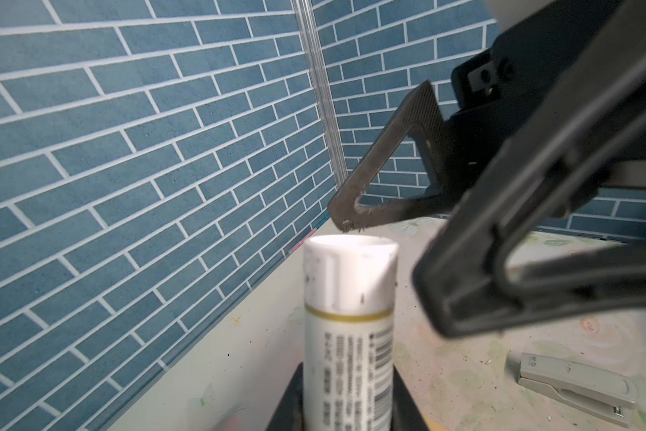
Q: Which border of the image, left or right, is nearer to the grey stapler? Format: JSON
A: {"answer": "right"}
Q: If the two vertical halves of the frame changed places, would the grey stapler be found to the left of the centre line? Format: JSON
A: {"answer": "yes"}
